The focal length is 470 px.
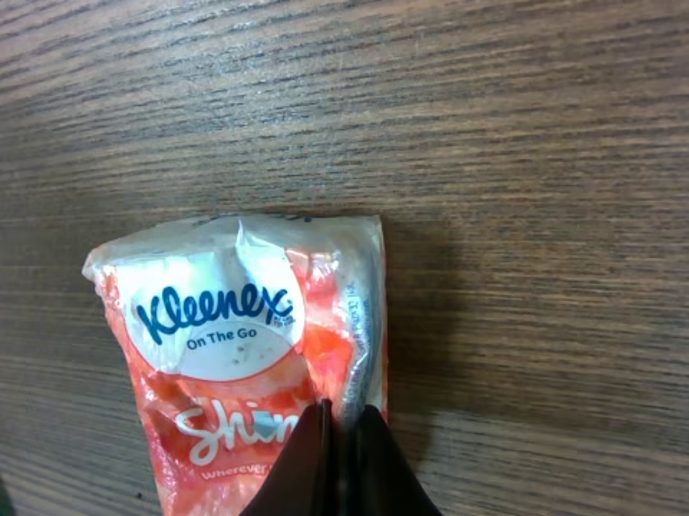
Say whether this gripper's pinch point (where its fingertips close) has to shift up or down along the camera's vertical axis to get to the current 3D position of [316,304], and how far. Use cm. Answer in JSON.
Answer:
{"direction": "up", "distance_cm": 2.6}

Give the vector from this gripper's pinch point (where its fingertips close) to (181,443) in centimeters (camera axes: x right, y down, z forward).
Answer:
(-3.6, 0.7, 0.8)

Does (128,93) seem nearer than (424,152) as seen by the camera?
No

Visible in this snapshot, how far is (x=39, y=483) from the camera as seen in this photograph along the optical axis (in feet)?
0.604

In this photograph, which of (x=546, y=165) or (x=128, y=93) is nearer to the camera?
(x=546, y=165)

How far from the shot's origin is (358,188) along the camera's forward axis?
0.092 m

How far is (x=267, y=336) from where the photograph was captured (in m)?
0.091

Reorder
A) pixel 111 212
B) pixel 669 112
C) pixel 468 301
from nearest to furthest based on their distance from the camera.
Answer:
pixel 669 112, pixel 468 301, pixel 111 212

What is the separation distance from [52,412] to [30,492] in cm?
5.5

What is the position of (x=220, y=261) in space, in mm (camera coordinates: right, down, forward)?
(-24, 1, 89)

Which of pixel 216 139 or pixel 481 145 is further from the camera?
pixel 216 139

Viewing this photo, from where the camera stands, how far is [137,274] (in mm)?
93

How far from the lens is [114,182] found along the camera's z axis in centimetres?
11.8

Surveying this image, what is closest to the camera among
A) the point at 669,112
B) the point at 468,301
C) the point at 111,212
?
the point at 669,112

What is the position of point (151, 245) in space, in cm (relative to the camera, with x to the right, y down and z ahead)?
(-3.9, -0.2, 9.4)

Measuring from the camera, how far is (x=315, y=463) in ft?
0.224

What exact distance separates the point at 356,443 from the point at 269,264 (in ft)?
0.116

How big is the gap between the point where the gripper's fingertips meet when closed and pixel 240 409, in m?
0.021

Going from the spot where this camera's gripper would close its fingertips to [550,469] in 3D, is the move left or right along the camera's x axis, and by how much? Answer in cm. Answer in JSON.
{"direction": "right", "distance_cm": 4.2}

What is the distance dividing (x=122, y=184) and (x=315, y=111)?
0.189ft

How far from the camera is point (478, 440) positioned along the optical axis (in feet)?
0.324

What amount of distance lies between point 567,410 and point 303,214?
65mm

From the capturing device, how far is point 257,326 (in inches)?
3.58

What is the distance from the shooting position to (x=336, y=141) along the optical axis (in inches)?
3.59

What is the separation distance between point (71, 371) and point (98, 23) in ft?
0.352

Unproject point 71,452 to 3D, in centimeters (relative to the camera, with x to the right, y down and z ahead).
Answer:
(-9.9, 7.0, 16.7)
